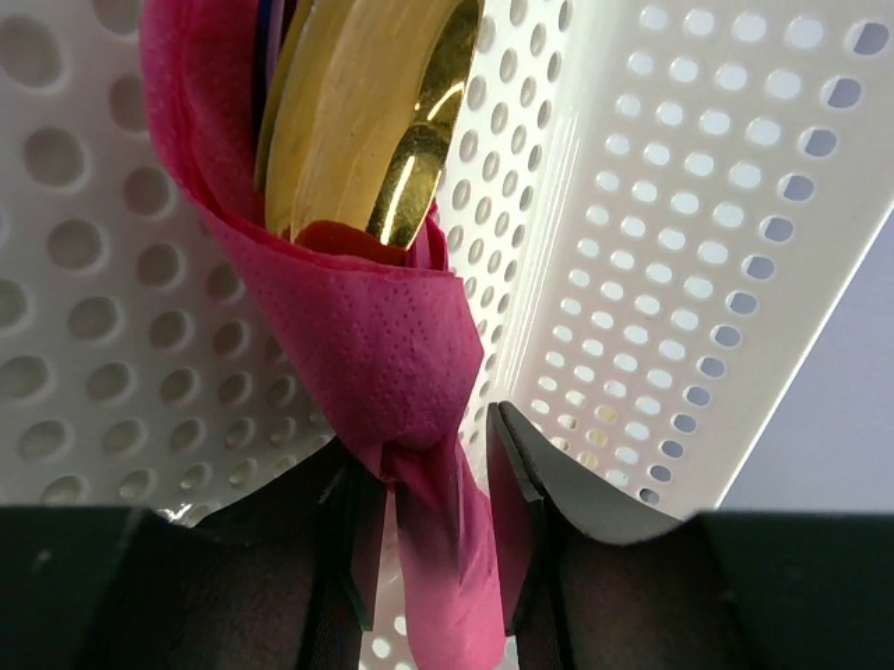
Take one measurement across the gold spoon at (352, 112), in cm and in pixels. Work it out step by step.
True size ≈ 2.9 cm
Edge pixels: (282, 96), (452, 136)
Size in the image = √((452 − 282)² + (136 − 96)²) = 175 px
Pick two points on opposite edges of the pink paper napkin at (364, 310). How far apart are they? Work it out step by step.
True size ≈ 3.0 cm
Edge pixels: (287, 350), (445, 270)
Size in the image = √((445 − 287)² + (350 − 270)²) = 177 px
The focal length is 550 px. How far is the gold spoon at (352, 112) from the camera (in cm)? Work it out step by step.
Distance = focal length × true size ÷ size in the image = 550 × 2.9 ÷ 175 = 9.1 cm
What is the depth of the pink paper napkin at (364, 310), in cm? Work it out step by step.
Distance = focal length × true size ÷ size in the image = 550 × 3.0 ÷ 177 = 9.3 cm
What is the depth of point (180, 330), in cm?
10.1
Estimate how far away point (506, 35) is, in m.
0.13
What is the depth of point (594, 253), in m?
0.20
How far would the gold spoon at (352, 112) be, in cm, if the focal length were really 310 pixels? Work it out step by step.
Distance = focal length × true size ÷ size in the image = 310 × 2.9 ÷ 175 = 5.1 cm
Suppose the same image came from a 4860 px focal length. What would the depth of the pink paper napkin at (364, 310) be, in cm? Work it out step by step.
Distance = focal length × true size ÷ size in the image = 4860 × 3.0 ÷ 177 = 82.4 cm
